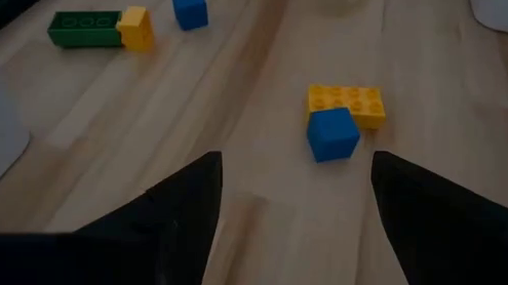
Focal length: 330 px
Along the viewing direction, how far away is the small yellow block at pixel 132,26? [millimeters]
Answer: It's roughly 310mm from the lens.
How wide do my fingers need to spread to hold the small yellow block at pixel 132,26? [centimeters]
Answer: It's about 3.0cm across.
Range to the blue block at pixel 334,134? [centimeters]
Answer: Roughly 24.7cm.
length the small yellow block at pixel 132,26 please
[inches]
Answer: Probably 1.7in.
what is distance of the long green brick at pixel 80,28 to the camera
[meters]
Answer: Approximately 0.323m.
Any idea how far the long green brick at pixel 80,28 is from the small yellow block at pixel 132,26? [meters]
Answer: Around 0.058m.
